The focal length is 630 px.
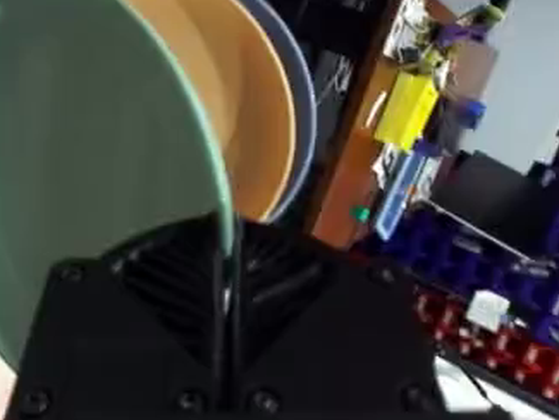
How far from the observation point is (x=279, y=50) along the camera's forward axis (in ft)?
1.119

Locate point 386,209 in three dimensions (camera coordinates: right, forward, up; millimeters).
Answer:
(349, 2138, 5)

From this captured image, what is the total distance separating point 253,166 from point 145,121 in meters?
0.152

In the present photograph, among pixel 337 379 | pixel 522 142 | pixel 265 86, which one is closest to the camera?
pixel 337 379

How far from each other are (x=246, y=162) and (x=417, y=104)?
1397 millimetres

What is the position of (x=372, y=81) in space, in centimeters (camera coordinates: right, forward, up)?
(21.7, 150.5, 30.5)

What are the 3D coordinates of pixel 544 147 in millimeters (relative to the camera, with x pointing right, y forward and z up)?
(1684, 4202, 408)

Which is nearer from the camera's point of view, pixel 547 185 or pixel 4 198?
pixel 4 198

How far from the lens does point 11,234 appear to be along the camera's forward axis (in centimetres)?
23.4

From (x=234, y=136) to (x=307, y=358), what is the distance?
0.792ft

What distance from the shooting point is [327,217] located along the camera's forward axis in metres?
1.624

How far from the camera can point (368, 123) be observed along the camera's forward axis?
1.625 m

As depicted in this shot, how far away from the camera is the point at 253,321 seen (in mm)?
149

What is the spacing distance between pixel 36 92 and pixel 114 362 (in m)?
0.127

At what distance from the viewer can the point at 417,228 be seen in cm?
533.3

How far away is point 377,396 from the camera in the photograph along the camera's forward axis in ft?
0.407

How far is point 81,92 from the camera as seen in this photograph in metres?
0.210

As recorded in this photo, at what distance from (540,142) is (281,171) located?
13.866 feet

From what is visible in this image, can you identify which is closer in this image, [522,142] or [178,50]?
[178,50]

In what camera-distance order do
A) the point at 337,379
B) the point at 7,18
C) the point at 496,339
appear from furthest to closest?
the point at 496,339 → the point at 7,18 → the point at 337,379

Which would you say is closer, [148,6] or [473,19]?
[148,6]

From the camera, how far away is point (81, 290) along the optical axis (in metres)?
0.147

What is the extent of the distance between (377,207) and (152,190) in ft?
6.285
